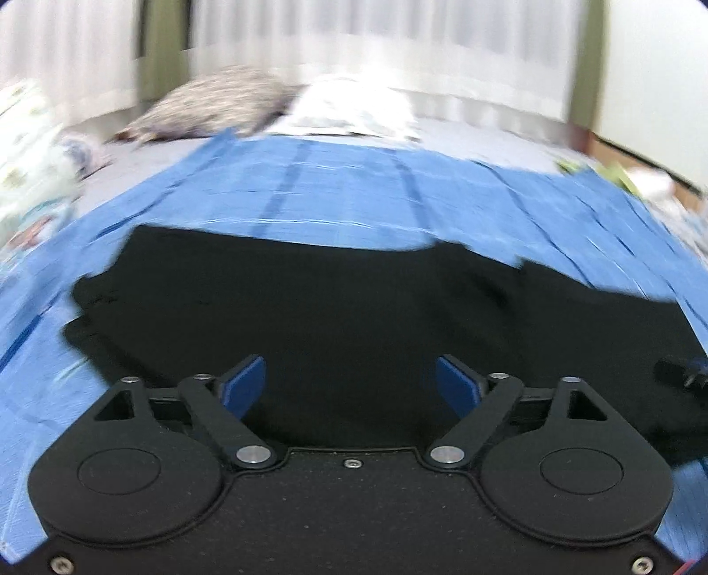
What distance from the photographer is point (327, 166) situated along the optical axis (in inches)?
23.35

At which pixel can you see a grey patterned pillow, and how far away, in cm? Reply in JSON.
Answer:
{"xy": [212, 105], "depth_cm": 87.8}

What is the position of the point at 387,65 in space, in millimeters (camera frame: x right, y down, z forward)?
(157, -1008, 1324)

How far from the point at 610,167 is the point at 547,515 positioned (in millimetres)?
1136

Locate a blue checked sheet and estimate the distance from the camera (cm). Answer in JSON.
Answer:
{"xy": [336, 194], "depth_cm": 49.0}

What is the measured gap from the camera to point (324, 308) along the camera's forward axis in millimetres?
258

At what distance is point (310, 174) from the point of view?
0.554 metres

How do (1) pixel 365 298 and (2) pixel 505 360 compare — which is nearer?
(2) pixel 505 360

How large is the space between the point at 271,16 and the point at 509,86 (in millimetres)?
1219

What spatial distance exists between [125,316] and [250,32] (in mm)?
1611

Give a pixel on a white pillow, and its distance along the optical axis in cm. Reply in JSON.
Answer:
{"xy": [354, 105], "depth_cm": 93.8}

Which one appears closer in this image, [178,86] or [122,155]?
[122,155]

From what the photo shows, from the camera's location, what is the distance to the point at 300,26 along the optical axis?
1.214 m

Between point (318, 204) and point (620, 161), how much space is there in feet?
4.745

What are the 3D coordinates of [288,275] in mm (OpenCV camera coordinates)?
(-58, -3, 289)

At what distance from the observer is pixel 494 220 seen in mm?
462

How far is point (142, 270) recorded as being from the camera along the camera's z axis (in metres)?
0.275

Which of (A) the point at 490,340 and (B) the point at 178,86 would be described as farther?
(B) the point at 178,86

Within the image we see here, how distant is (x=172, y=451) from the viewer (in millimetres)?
54

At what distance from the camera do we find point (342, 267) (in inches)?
11.70
